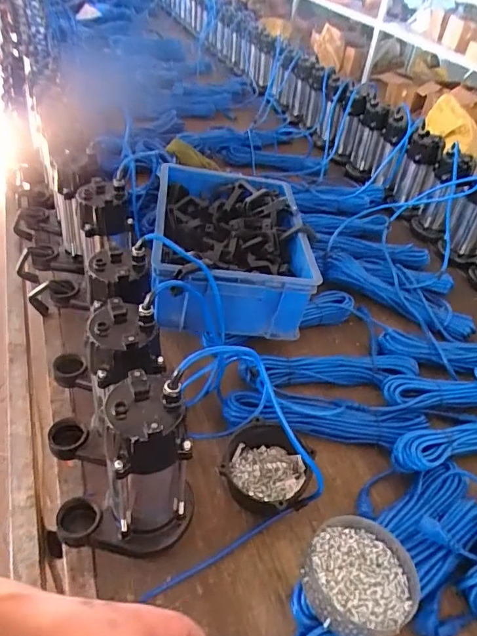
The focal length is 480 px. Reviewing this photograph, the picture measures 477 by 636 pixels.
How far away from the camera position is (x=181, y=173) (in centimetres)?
111.4

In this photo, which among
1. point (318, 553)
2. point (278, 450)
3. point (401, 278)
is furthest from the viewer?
point (401, 278)

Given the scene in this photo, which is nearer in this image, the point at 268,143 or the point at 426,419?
the point at 426,419

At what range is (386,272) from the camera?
1166 mm

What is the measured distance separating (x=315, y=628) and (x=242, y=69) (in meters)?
2.415

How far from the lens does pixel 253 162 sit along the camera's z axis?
1672 mm

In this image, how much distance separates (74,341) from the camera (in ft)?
3.161

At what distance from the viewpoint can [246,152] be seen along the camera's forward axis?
1.644 metres

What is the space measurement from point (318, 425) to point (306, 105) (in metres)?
1.609

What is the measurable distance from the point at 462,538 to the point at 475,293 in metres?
0.710

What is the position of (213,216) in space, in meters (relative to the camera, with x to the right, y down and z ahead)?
(-0.056, -0.225, 1.068)

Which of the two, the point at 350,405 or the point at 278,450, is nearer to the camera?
the point at 278,450

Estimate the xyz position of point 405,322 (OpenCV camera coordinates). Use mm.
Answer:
(388, 10, 1122)

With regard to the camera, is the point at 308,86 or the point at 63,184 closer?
the point at 63,184

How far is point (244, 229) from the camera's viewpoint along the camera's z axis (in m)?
1.018

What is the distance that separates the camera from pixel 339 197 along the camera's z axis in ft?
4.648

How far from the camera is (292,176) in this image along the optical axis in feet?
5.083

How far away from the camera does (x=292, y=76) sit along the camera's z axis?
74.73 inches

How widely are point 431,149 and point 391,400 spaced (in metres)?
0.892

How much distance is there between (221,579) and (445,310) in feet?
2.550

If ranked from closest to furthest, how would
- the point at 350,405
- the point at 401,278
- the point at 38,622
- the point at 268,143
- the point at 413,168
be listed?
the point at 38,622 → the point at 350,405 → the point at 401,278 → the point at 413,168 → the point at 268,143

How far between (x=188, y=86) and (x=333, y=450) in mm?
1578

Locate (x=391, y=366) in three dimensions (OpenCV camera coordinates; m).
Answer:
(0.297, 0.095, 0.939)
